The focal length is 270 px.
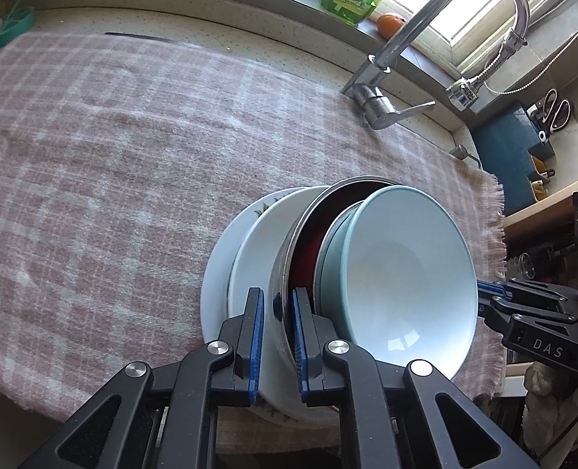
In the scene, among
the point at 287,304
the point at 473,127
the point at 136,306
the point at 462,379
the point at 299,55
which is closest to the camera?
the point at 287,304

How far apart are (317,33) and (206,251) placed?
16.38 inches

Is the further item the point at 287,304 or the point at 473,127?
the point at 473,127

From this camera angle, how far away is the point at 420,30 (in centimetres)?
22.7

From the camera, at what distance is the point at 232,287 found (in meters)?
0.15

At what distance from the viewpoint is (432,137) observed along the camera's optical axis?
489 millimetres

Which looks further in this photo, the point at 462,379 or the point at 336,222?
the point at 462,379

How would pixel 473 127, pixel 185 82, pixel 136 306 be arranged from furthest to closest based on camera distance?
pixel 473 127 → pixel 185 82 → pixel 136 306

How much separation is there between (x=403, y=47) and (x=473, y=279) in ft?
0.95

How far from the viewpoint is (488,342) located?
348 mm

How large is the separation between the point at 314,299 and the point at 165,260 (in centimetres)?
13.2

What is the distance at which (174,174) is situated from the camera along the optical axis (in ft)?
0.70

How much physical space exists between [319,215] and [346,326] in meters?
0.06

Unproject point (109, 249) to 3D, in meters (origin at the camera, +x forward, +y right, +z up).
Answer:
(0.175, -0.139, -0.012)

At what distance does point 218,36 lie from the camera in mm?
340

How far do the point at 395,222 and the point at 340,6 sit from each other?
429mm

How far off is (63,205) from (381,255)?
0.24m

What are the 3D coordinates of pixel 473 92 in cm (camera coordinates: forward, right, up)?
(33.1, 31.7, 23.7)

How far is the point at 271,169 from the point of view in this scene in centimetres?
25.4

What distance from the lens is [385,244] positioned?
148 millimetres

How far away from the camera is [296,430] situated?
0.627 ft

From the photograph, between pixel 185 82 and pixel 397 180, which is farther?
pixel 397 180

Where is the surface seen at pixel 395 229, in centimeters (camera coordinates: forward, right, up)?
(14.7, 6.2, 0.2)
